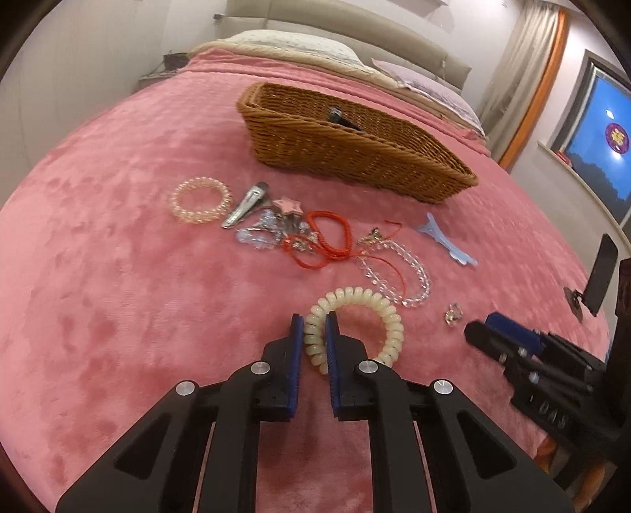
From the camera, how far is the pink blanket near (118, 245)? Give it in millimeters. 123
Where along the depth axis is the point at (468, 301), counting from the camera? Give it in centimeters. 18.1
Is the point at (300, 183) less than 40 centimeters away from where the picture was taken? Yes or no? Yes.
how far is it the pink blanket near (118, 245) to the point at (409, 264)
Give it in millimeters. 220
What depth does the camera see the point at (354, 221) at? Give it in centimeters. 20.4
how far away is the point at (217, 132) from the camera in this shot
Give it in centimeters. 25.8
